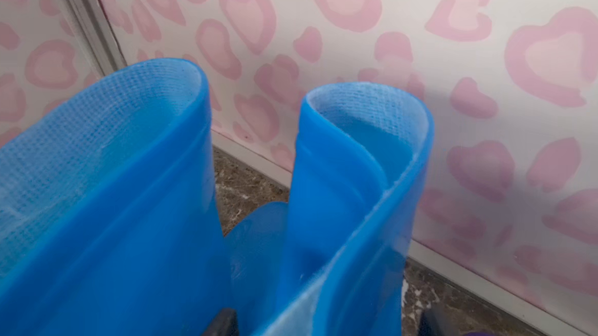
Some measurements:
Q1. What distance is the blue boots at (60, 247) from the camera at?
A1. approx. 9cm

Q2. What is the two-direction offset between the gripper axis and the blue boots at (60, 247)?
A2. 7cm to the left, then 2cm up

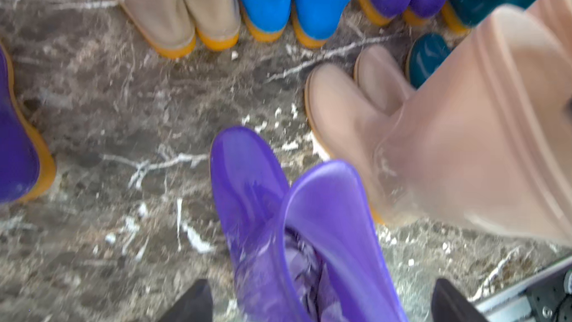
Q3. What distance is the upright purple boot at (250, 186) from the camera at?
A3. approx. 32cm

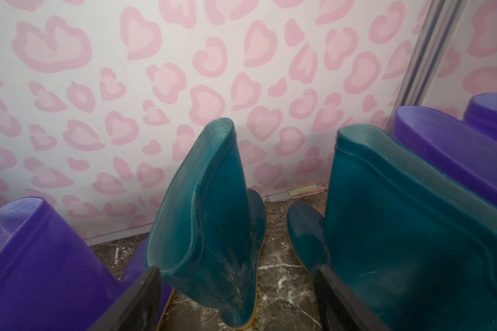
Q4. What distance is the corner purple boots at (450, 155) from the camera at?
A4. approx. 17cm

